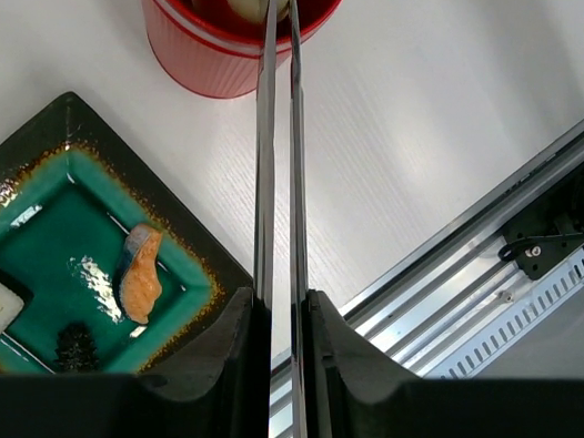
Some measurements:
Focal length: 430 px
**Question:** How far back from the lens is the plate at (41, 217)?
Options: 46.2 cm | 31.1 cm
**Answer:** 31.1 cm

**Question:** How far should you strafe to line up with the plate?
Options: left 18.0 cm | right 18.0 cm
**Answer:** left 18.0 cm

